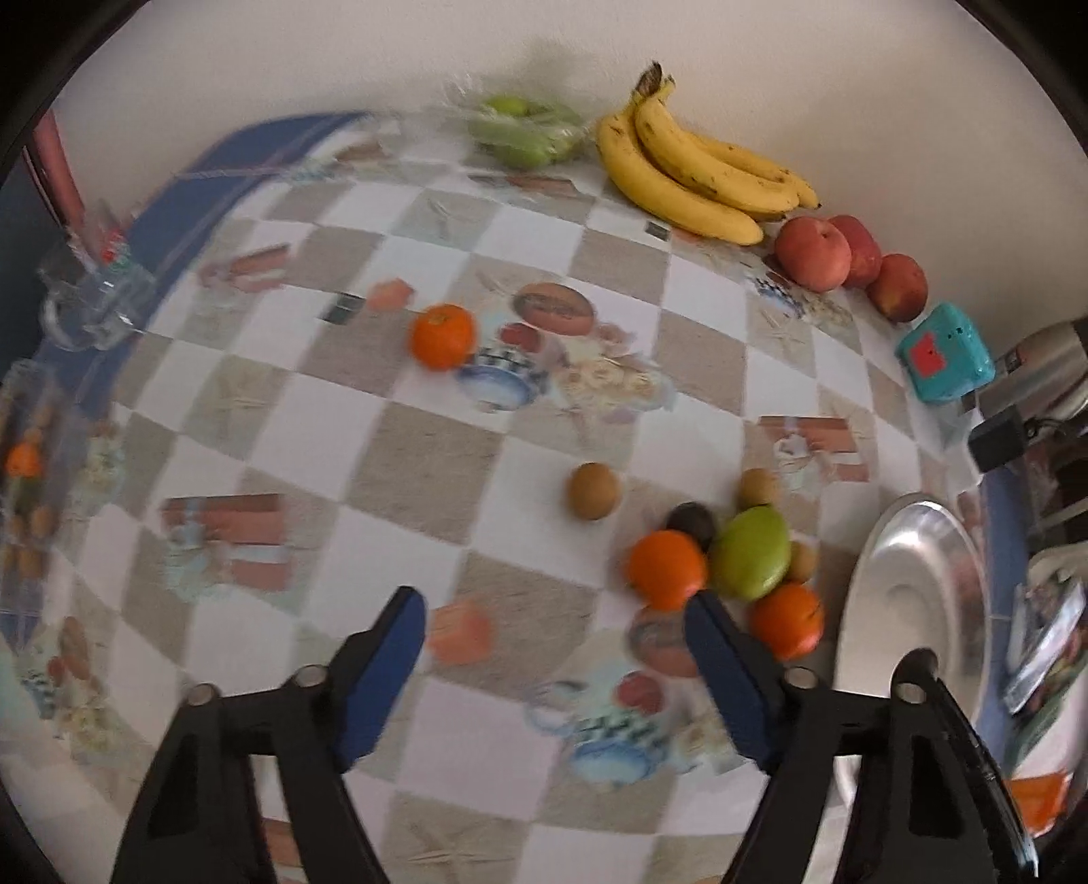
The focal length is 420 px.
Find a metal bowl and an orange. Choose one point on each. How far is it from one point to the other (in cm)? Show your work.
Metal bowl: pixel (889, 584), depth ≈ 22.0 cm
Orange: pixel (666, 563), depth ≈ 17.0 cm
Offset in the image plane ≈ 19.7 cm
Depth offset = 22.0 - 17.0 = 5.0 cm
Distance = √(offset in the image plane² + depth offset²) = √(19.7² + 5.0²) = 20.3 cm
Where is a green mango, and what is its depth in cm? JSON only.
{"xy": [749, 553], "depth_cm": 17.8}
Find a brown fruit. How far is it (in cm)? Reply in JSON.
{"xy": [757, 489], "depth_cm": 20.2}
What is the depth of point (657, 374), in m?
0.240
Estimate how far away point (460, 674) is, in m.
0.170
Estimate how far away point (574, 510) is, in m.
0.193
